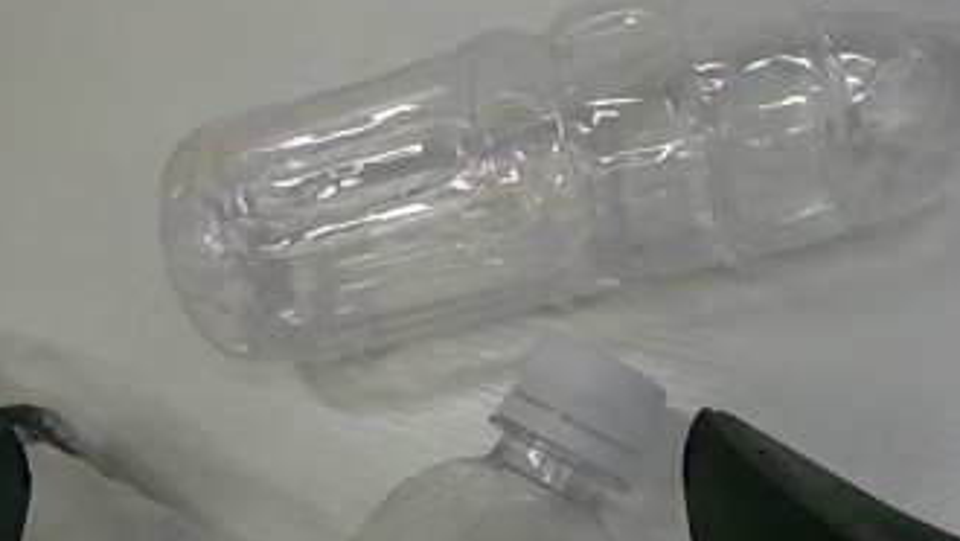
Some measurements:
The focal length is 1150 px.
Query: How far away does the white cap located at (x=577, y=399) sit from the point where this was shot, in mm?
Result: It's roughly 229 millimetres from the lens.
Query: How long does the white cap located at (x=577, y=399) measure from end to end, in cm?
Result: It's about 3.0 centimetres long.
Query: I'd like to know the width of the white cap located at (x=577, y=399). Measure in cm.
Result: 2.0 centimetres wide.
